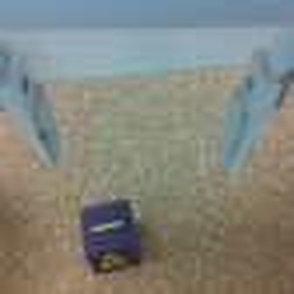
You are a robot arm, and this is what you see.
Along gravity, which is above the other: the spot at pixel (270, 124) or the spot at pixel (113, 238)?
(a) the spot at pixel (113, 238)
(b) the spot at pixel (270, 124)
a
